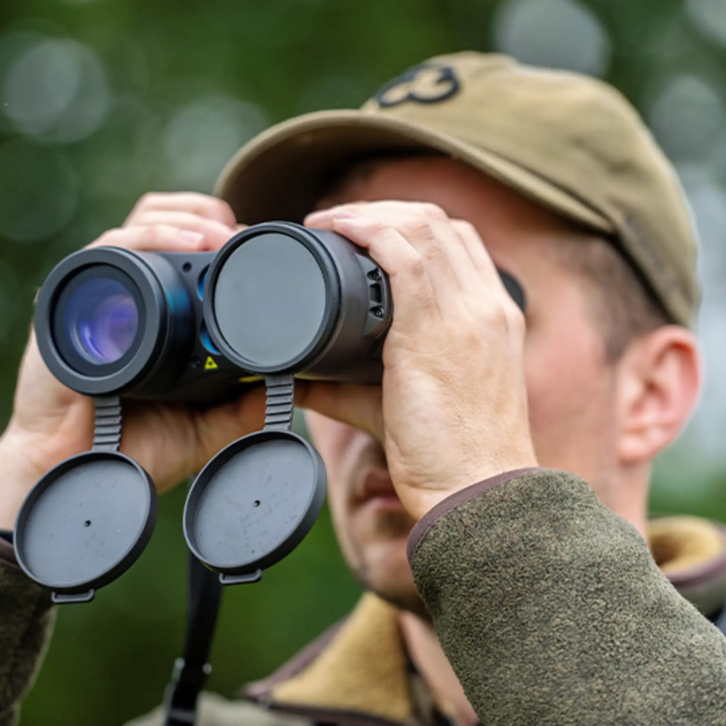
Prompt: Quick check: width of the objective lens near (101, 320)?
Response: Around 0.037 meters

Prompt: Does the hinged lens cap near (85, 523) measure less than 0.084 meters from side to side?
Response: Yes

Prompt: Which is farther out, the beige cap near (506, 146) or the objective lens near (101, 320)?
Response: The beige cap

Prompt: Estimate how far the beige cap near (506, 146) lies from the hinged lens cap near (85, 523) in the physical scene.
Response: Around 0.291 meters

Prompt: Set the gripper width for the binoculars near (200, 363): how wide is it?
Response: Around 0.135 meters

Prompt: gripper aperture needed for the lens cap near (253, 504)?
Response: Around 0.057 meters

